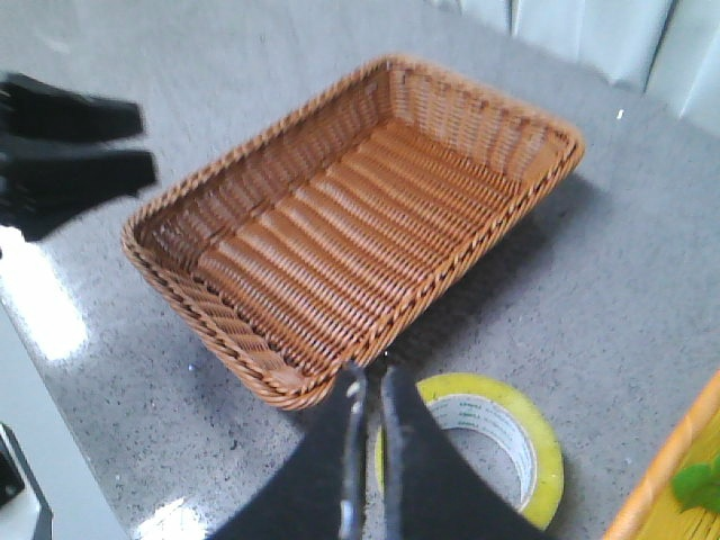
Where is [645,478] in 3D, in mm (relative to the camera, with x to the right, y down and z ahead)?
(148, 116, 293)

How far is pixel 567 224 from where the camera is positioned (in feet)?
1.616

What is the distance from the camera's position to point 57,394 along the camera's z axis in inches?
17.09

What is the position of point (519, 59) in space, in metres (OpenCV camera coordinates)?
(0.183, -0.235, 0.655)

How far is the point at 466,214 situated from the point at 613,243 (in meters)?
0.126

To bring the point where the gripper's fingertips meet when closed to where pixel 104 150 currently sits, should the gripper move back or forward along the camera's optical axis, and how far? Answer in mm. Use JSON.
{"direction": "forward", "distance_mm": 161}

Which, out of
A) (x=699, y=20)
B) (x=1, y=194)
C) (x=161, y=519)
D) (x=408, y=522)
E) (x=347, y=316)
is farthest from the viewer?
(x=699, y=20)

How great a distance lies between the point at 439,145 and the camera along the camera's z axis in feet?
1.824

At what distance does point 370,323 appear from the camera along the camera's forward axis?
1.417ft

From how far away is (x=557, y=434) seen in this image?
0.378 metres

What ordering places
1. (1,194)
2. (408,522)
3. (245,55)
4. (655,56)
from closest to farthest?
(408,522), (1,194), (655,56), (245,55)

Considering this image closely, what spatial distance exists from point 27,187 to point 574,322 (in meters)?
0.373

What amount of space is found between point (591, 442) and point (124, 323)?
0.375 metres

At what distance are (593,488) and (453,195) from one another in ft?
0.870

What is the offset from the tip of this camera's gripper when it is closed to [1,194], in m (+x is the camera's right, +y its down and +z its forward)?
(-0.167, -0.061, 0.137)

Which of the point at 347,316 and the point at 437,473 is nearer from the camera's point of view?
the point at 437,473

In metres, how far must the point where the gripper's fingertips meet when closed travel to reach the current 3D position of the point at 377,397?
0.297

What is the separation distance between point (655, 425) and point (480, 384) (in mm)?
125

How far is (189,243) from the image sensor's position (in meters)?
0.485

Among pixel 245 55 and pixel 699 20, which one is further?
pixel 245 55

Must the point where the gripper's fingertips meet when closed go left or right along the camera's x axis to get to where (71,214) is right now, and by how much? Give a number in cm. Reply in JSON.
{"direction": "left", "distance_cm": 15.0}

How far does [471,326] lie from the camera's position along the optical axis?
43.5 cm

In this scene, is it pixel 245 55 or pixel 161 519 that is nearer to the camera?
pixel 161 519

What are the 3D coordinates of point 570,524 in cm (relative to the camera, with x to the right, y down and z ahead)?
(12.7, 16.4, 34.2)

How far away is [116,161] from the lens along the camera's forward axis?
0.280 metres

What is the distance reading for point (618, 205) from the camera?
50.1 cm

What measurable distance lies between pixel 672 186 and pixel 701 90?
104 millimetres
